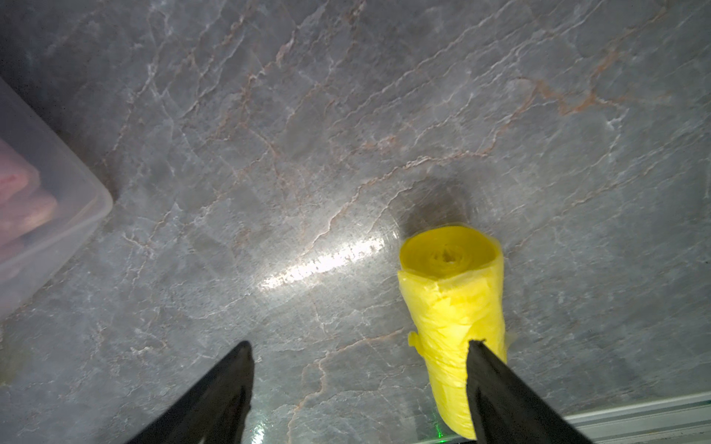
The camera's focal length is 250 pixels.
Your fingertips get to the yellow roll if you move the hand 4.1 centimetres right, 1.6 centimetres up and 2.6 centimetres forward.
